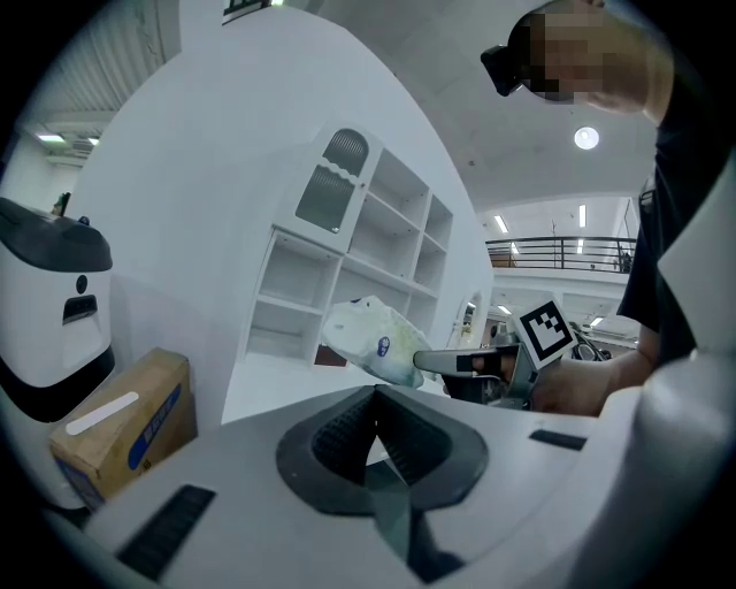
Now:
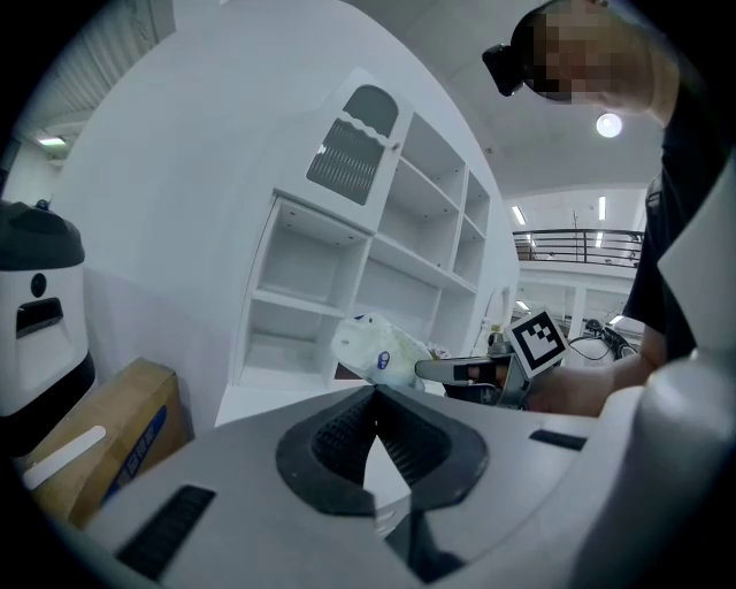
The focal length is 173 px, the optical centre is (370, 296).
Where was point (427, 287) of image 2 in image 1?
[397, 292]
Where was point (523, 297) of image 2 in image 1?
[504, 301]
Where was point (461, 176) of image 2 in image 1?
[425, 199]
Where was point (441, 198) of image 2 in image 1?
[403, 221]
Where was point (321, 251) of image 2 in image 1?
[307, 264]
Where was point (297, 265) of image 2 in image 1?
[288, 275]
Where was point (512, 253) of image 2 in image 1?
[484, 262]
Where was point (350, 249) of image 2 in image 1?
[328, 263]
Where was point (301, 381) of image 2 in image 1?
[291, 363]
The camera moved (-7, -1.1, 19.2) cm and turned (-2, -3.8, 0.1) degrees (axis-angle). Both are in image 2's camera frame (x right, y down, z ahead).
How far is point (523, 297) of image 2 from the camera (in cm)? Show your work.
In image 1: (504, 301)
Lens distortion: too large to triangulate
Depth by eye ≈ 420.6 cm
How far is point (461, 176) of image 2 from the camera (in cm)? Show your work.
In image 1: (425, 199)
Lens distortion: too large to triangulate
Depth by eye ≈ 73.1 cm
